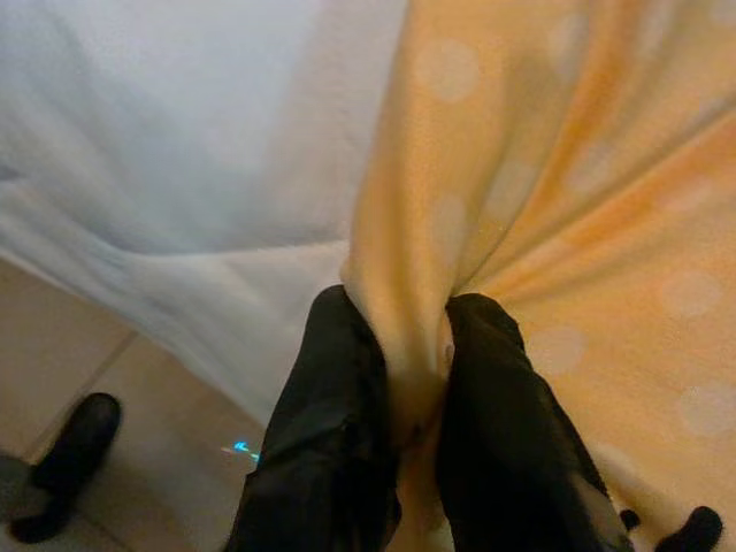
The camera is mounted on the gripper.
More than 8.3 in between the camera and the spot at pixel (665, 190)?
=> No.
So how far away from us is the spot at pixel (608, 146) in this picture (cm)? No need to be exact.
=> 9
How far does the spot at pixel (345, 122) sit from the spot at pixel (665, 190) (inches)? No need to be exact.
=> 3
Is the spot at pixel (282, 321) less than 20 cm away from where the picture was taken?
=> Yes.
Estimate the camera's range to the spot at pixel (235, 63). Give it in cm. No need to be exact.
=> 12
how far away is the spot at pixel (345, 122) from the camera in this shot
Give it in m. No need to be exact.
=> 0.11
